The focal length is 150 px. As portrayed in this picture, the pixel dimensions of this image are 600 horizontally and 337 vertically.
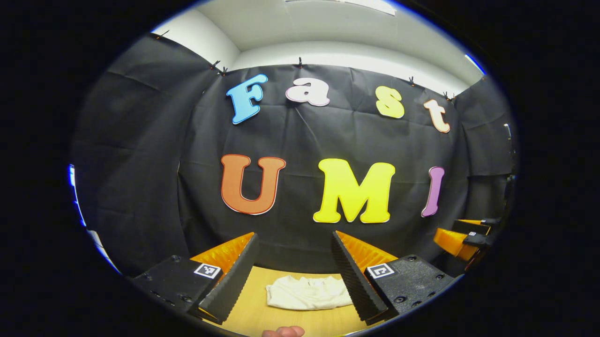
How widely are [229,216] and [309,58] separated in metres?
1.146

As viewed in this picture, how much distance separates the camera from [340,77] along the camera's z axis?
0.659 m

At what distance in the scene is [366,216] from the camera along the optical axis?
0.546m

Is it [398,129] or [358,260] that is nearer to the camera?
[358,260]

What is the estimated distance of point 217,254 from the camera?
8.5cm

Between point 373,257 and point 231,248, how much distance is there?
11.2cm

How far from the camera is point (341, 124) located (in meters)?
0.617

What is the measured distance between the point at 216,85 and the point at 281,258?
112.9 centimetres

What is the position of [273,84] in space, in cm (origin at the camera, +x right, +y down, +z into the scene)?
(-13.6, -52.7, 66.8)

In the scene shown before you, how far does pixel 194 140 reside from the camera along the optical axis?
60.7 cm

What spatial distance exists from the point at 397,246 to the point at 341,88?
95.2 cm

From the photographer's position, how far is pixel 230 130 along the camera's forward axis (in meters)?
0.660

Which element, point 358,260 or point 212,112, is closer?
point 358,260

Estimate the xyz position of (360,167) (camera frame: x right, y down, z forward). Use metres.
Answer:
(0.253, -0.017, 0.578)

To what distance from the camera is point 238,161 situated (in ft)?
2.091

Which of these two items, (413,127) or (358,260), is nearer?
(358,260)

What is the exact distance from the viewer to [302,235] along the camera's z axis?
56.8cm

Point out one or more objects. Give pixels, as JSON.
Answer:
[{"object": "wooden table", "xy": [253, 318]}, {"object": "cream garment", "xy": [307, 293]}]
